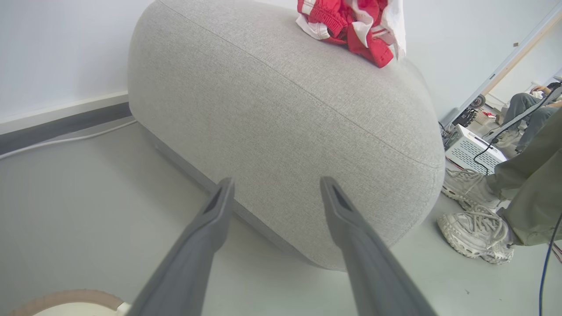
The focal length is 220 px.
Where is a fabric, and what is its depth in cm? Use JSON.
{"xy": [360, 23], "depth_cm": 33.3}
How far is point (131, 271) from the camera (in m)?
0.342
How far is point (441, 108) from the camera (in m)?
1.301
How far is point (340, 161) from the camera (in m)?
0.269
